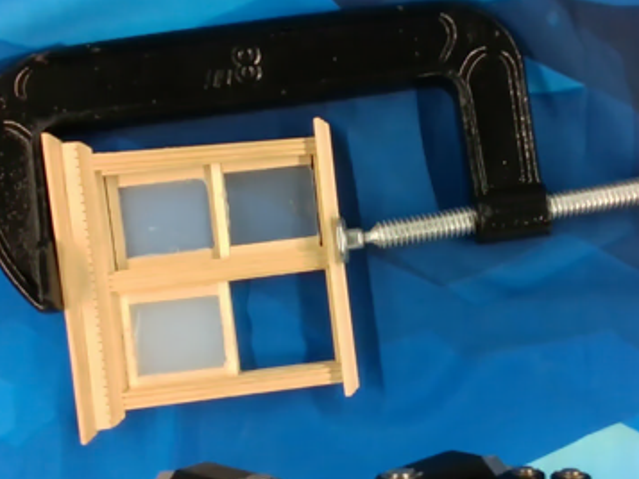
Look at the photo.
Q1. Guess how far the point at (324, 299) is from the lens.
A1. Approx. 44.7cm

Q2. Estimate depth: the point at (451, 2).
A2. Approx. 43.8cm

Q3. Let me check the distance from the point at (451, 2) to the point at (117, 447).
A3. Approx. 30.5cm

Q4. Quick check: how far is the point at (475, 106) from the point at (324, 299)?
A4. Approx. 13.3cm

